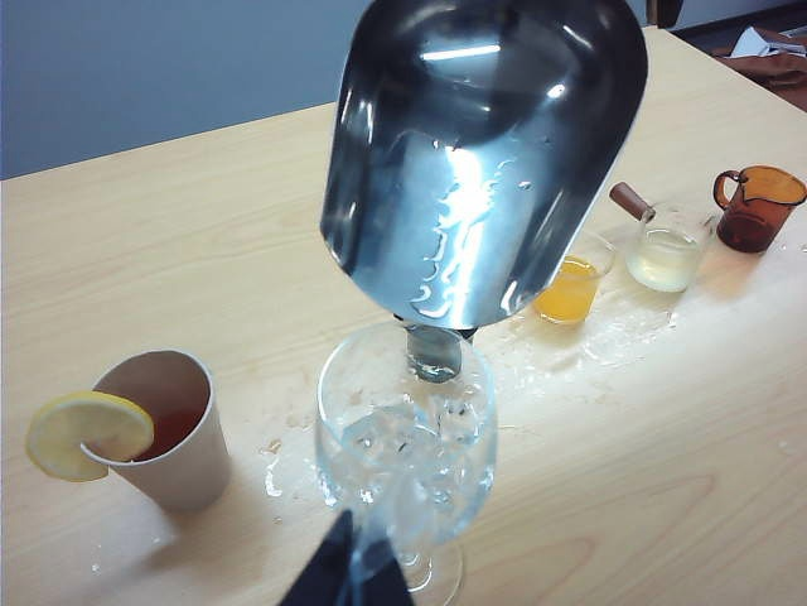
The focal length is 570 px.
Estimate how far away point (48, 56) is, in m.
1.367
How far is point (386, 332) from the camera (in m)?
0.228
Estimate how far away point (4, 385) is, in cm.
44.5
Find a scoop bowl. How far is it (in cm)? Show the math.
Pixel: (479, 152)
Opposite edges: (334, 135), (607, 175)
Size in the image = sqrt((607 - 334)^2 + (175 - 135)^2) = 276 px
Physical size ≈ 10.6 cm
Distance = focal length * physical size / size in the image = 570 * 10.6 / 276 = 21.9 cm
